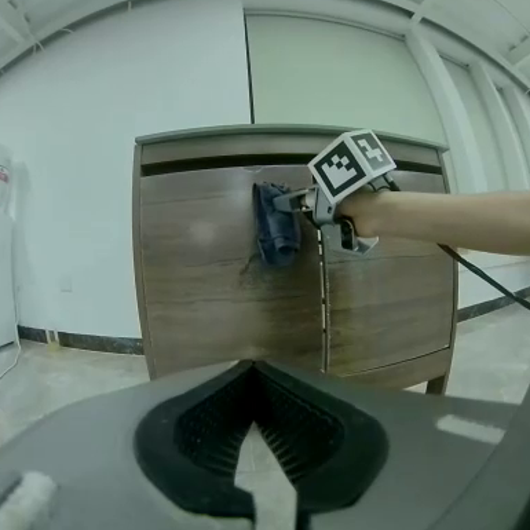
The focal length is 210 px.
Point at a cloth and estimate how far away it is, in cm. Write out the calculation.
Location: (276, 219)
Opposite edges: (275, 183), (280, 264)
Span in the image = sqrt((280 - 275)**2 + (264 - 183)**2) = 81 px
Physical span ~ 15.0 cm
Depth = focal length * physical span / span in the image = 210 * 15.0 / 81 = 38.9 cm
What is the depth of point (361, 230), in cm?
26.2
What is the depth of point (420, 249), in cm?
39.1
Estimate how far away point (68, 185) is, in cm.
91.7
